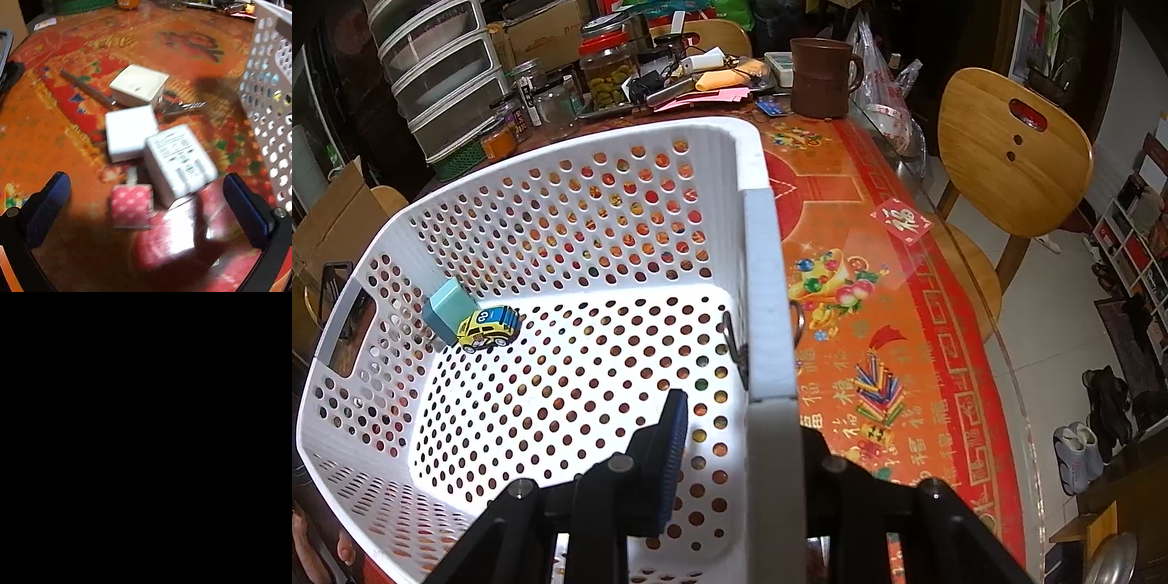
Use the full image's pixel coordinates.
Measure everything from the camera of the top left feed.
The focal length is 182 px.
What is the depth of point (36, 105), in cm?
20.1
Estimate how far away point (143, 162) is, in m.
0.159
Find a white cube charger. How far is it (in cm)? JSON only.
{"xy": [130, 135], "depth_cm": 14.3}
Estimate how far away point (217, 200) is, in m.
0.136
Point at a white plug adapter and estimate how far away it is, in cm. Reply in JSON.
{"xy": [180, 162], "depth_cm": 10.8}
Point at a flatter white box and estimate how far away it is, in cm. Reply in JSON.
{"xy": [139, 85], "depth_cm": 18.3}
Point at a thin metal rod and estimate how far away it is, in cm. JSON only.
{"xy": [90, 88], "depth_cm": 21.5}
